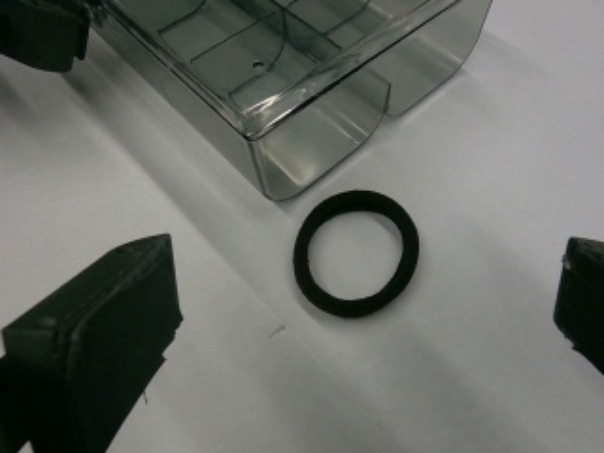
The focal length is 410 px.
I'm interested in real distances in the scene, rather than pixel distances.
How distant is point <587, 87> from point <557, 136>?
35 mm
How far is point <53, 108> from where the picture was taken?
191 mm
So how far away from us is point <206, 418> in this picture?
126 mm
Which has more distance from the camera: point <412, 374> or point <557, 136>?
point <557, 136>
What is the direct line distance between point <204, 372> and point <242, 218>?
56 mm
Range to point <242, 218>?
157 mm
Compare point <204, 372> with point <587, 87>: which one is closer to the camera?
point <204, 372>
